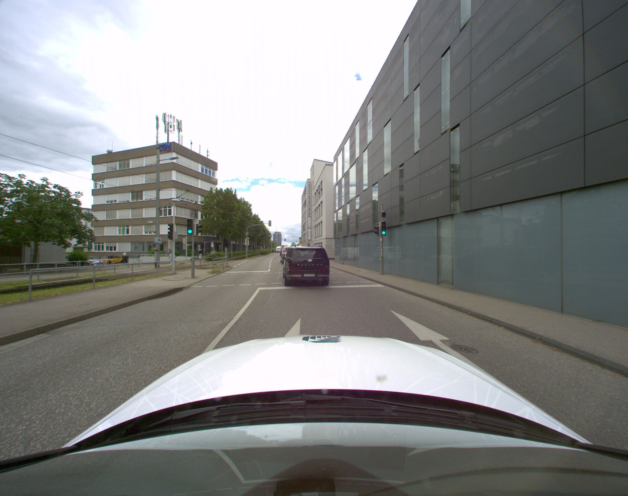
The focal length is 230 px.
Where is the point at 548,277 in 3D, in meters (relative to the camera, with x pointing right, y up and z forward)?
(5.62, -0.74, 5.75)

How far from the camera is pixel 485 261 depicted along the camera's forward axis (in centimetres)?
752

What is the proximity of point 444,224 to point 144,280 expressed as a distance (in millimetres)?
14567

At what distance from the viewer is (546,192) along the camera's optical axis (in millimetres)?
5619

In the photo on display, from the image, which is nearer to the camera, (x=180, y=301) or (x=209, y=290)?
(x=180, y=301)

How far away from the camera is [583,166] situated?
195 inches

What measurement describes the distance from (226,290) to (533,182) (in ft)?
33.3

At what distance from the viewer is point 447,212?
357 inches

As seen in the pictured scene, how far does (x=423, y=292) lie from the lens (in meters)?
8.06

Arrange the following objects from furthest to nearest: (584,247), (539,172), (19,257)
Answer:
(19,257), (539,172), (584,247)

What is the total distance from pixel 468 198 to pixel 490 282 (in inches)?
111

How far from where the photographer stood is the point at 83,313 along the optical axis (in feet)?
18.4

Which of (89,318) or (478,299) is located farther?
(478,299)

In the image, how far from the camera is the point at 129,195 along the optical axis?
154 feet

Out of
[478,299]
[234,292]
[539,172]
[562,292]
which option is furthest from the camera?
[234,292]

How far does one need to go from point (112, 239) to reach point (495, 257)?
62704 mm

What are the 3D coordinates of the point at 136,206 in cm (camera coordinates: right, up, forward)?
(-3558, 775, 4602)

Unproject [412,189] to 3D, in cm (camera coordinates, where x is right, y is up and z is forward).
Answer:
(464, 277, 1165)

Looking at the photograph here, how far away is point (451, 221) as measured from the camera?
30.0 feet

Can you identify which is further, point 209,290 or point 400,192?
point 400,192

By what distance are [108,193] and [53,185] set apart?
36303mm

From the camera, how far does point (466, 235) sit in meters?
8.31

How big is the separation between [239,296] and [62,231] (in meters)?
23.0
